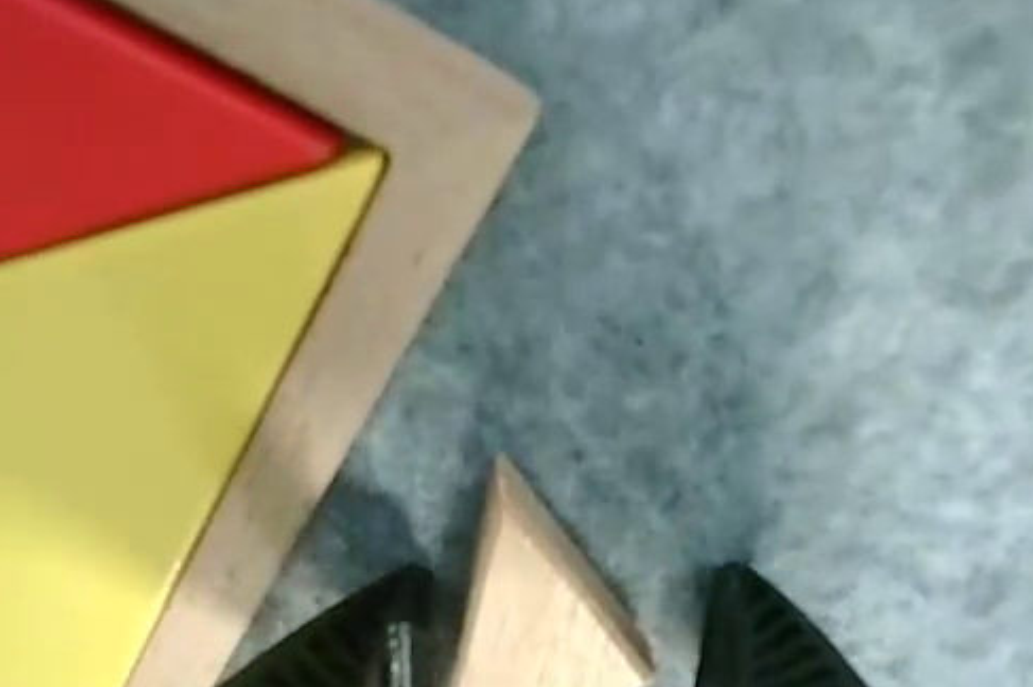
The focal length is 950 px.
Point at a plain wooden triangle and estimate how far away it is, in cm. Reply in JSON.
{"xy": [527, 637], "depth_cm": 11.3}
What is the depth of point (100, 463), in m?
0.101
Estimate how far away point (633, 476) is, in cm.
11.0
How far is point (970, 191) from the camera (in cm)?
9.2
